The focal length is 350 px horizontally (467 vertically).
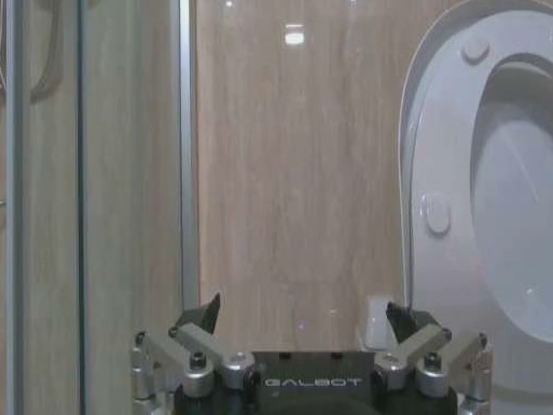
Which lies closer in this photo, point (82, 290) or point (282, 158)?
point (82, 290)

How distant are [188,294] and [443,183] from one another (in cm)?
53.4

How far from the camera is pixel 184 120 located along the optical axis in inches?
30.98

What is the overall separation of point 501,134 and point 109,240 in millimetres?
604

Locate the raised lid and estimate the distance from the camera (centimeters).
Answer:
[433,142], 48.1 centimeters

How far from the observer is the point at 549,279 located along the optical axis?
49.1 cm

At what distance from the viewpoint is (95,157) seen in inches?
18.49

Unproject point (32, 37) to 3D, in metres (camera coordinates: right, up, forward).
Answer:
(-0.274, 0.144, 0.400)

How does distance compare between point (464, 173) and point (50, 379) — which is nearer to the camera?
point (50, 379)

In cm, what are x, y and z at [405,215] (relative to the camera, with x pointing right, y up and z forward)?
(17.6, -0.8, 46.9)

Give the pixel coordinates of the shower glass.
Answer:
(45, 207)

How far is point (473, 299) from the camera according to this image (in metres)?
0.437

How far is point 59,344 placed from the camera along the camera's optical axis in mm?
396

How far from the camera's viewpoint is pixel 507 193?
0.515 metres

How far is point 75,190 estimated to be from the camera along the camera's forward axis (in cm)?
42.5

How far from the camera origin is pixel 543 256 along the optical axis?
0.499 m

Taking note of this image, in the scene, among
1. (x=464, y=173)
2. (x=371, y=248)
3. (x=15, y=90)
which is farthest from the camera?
(x=371, y=248)

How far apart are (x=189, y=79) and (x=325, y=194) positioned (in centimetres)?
36.7

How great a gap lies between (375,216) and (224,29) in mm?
485
